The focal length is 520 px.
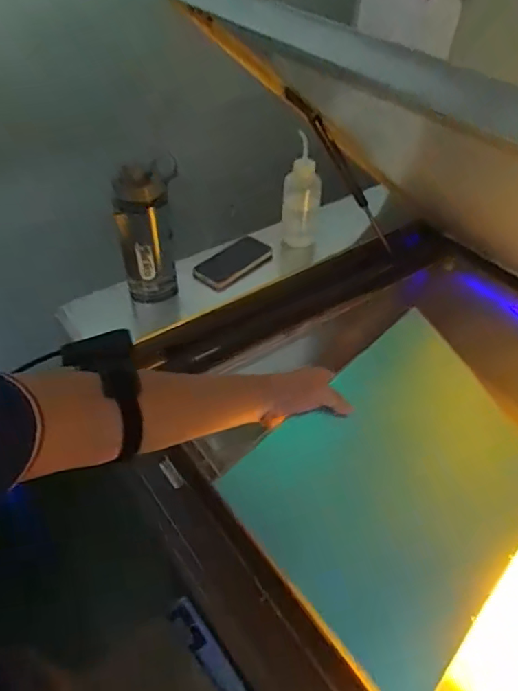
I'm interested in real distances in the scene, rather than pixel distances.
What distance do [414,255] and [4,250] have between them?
2.667ft

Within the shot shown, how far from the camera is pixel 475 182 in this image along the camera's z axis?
1008mm

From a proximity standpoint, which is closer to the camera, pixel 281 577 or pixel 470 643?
pixel 281 577

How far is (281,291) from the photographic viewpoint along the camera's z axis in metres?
1.044

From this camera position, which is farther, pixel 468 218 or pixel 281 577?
pixel 468 218

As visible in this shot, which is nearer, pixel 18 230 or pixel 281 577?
pixel 281 577

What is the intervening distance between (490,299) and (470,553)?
2.014ft

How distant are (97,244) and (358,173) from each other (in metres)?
0.547

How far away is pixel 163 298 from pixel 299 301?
0.922 ft

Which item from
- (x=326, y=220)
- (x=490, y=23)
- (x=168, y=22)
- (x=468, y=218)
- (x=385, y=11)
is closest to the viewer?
(x=168, y=22)

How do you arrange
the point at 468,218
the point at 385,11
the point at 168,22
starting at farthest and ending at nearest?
the point at 468,218
the point at 385,11
the point at 168,22

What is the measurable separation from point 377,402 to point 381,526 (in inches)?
6.19

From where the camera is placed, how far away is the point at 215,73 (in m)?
0.726

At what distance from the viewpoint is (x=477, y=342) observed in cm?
112.1

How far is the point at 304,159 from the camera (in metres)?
0.999

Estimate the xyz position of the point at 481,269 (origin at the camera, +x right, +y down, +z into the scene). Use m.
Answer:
(0.458, -0.156, 1.073)

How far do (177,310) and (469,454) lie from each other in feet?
1.753

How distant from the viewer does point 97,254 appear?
3.046 feet

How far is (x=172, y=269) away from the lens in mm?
998

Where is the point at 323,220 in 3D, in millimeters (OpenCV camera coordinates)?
(149, -287, 1195)

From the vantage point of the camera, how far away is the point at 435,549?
2.114 feet

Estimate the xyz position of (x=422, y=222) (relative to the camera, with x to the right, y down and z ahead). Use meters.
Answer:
(0.351, -0.263, 1.120)

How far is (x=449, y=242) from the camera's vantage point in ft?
3.575
